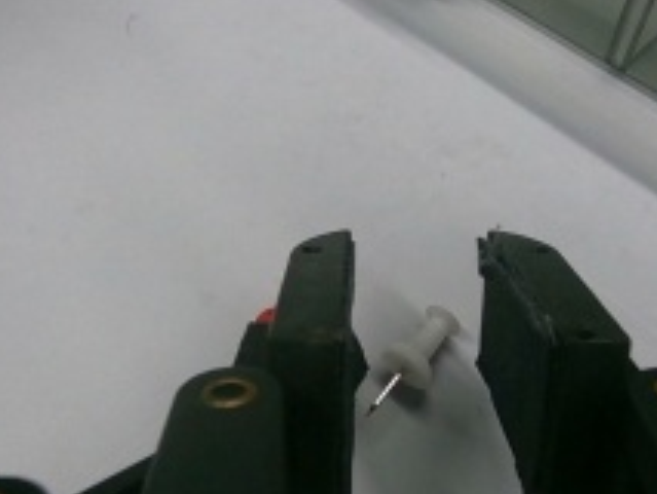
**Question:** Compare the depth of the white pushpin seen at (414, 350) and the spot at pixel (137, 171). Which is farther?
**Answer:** the spot at pixel (137, 171)

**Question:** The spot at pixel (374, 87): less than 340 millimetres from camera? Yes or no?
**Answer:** yes

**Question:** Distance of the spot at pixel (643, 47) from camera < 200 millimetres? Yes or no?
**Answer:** yes

